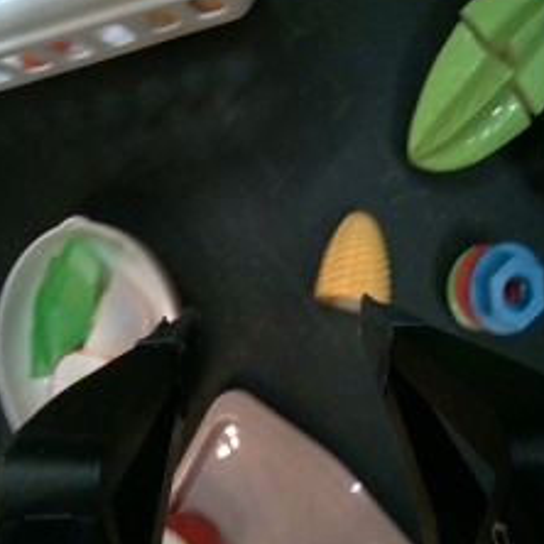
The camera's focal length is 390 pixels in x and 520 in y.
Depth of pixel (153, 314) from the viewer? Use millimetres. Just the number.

200

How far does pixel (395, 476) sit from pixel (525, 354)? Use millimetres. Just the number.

80

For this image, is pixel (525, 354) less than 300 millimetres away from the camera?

Yep.

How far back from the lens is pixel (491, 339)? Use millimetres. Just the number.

195

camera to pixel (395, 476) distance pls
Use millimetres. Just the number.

206

